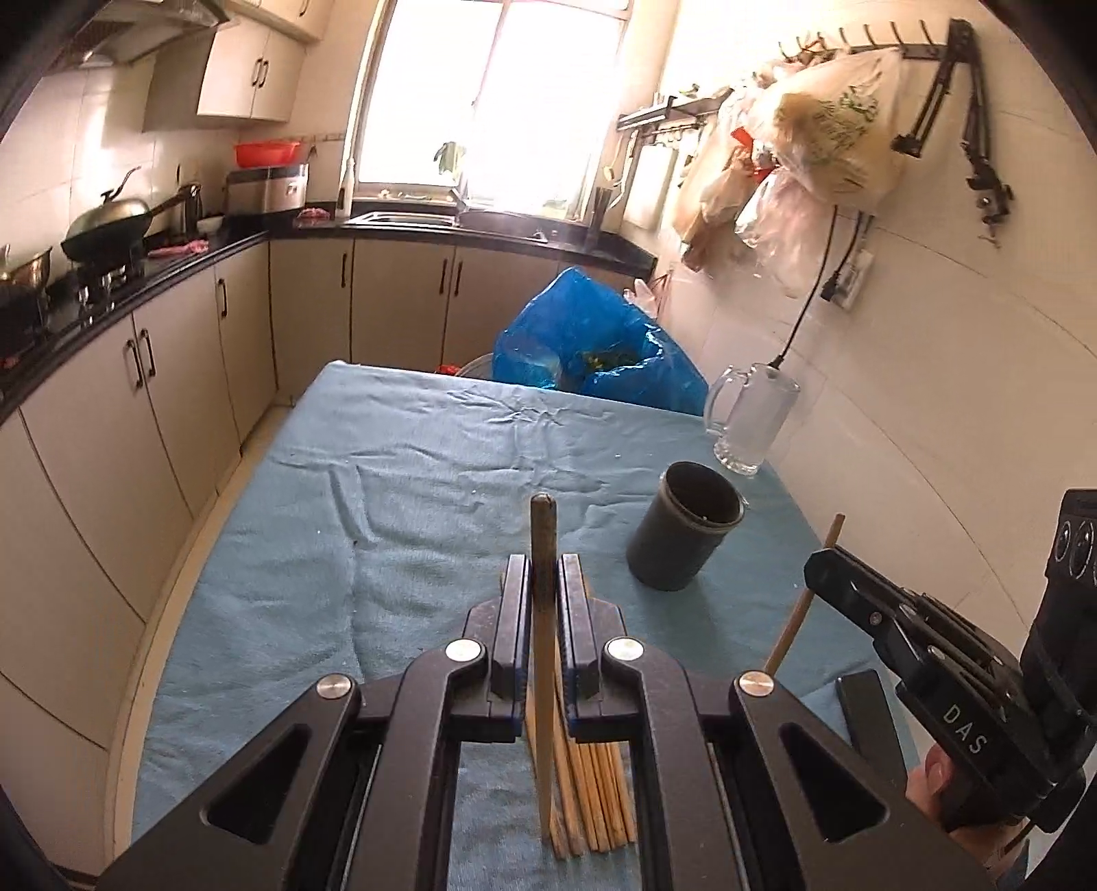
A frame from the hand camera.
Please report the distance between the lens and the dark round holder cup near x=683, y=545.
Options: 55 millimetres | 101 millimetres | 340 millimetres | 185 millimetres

340 millimetres

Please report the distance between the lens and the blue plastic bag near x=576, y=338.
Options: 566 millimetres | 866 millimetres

866 millimetres

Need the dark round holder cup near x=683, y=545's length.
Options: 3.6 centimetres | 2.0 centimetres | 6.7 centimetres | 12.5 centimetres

12.5 centimetres

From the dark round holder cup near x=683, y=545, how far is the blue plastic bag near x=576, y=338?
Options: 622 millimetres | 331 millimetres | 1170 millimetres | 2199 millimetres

622 millimetres

